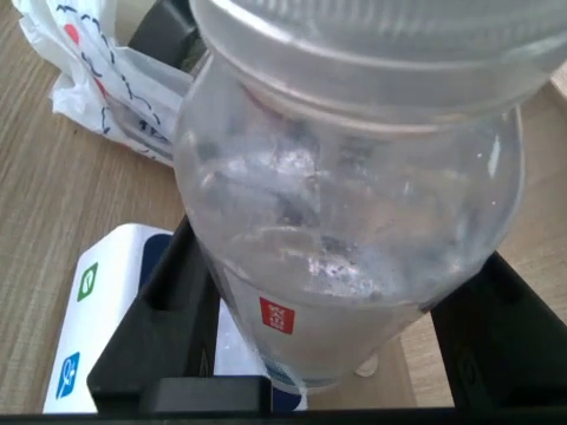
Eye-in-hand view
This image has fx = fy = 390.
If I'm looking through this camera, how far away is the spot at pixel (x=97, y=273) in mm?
194mm.

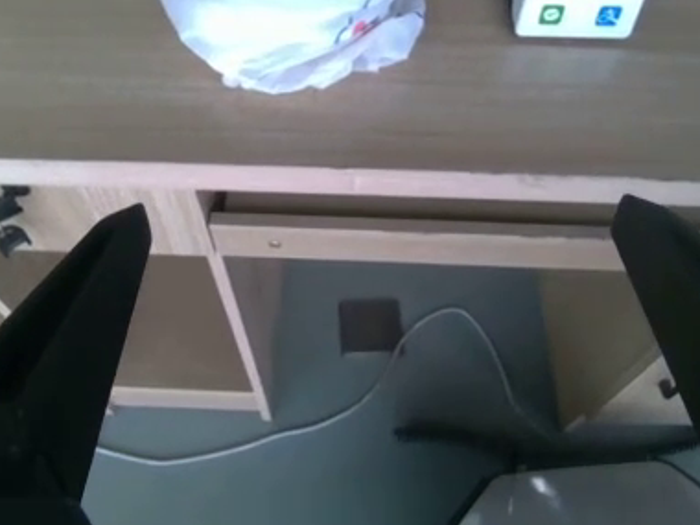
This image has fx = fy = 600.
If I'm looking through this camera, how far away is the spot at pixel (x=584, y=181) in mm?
429mm.

